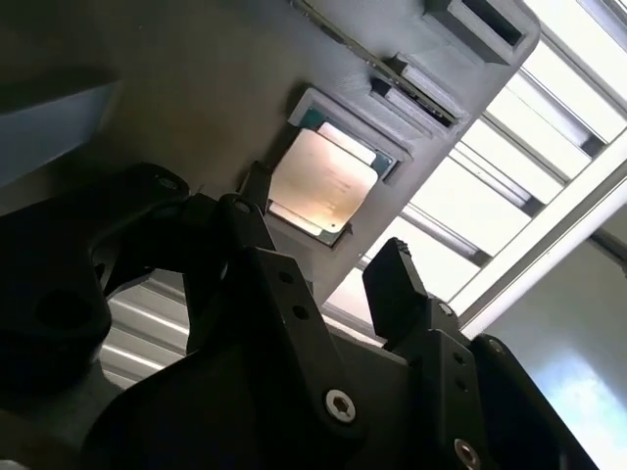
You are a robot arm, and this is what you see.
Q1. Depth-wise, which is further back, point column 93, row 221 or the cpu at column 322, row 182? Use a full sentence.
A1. From the camera's viewpoint, the farther of point column 93, row 221 and the cpu at column 322, row 182 is the cpu at column 322, row 182.

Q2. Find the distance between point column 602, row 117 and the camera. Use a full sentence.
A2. Relative to the camera, point column 602, row 117 sits at a depth of 188 millimeters.

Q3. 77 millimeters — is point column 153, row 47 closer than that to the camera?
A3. no

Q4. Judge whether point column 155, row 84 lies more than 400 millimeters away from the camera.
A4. no

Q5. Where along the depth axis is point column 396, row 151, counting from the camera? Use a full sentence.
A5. Point column 396, row 151 lies at roughly 175 millimeters from the camera.

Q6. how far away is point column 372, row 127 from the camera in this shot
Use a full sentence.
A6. Point column 372, row 127 has a depth from the camera of 178 millimeters.

